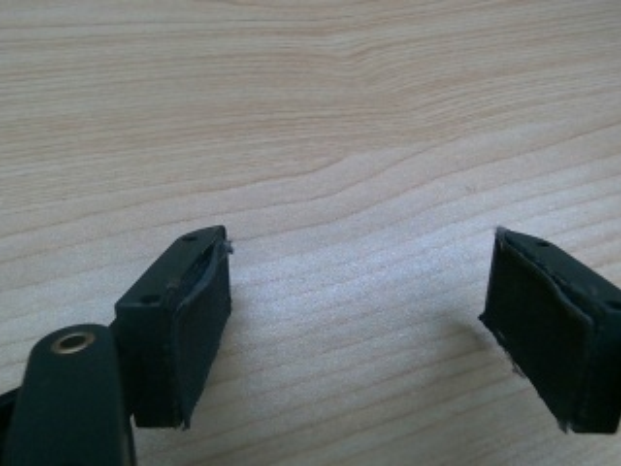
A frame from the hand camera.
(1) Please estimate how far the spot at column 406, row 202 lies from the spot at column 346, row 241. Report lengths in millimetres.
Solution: 25
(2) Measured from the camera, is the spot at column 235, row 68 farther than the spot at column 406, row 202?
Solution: Yep
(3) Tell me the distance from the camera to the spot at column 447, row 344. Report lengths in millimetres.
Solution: 114
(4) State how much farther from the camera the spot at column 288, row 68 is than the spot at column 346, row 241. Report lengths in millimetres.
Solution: 31
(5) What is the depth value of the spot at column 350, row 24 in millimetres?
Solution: 173
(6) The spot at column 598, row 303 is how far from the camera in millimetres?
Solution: 66
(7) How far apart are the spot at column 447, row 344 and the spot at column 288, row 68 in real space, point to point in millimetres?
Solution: 111
